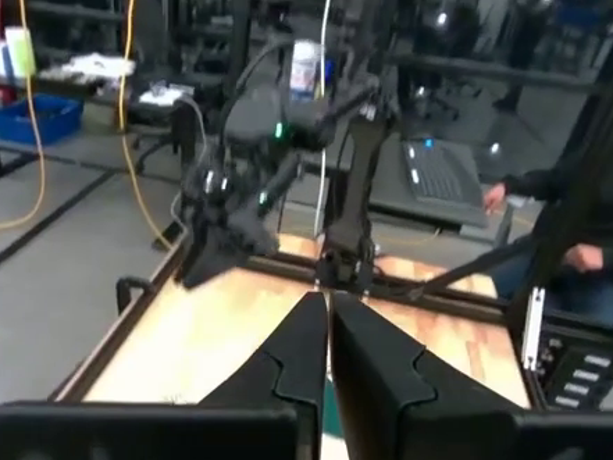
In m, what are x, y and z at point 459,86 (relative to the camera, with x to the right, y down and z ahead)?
(1.136, -1.071, 3.453)

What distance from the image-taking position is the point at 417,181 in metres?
1.37

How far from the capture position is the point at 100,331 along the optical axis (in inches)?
76.91

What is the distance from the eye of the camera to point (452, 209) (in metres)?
1.25

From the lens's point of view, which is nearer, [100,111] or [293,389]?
[293,389]

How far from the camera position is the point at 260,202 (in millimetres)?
519

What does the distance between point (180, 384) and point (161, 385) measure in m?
0.03

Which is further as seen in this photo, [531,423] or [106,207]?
[106,207]

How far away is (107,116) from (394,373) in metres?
4.38

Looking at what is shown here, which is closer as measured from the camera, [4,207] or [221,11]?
[4,207]

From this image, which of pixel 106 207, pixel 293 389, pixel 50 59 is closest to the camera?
pixel 293 389

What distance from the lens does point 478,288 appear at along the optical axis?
1.06 metres

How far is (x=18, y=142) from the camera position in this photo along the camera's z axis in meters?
3.45

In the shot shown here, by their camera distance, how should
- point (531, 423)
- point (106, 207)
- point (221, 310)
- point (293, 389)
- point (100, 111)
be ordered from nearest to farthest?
point (531, 423) < point (293, 389) < point (221, 310) < point (106, 207) < point (100, 111)

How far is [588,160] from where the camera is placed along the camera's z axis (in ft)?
2.65

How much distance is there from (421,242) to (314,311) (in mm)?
2683

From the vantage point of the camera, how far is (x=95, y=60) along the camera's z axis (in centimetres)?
259.5

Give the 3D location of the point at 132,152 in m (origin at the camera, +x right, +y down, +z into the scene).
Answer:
(-1.391, -0.622, 3.503)

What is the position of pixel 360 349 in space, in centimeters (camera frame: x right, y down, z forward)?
(0.9, 2.0, 7.5)

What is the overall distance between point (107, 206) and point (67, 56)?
0.94 meters

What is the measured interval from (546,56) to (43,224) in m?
3.51

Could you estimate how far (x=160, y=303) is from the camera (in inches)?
34.66

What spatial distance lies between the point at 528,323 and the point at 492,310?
0.10 metres
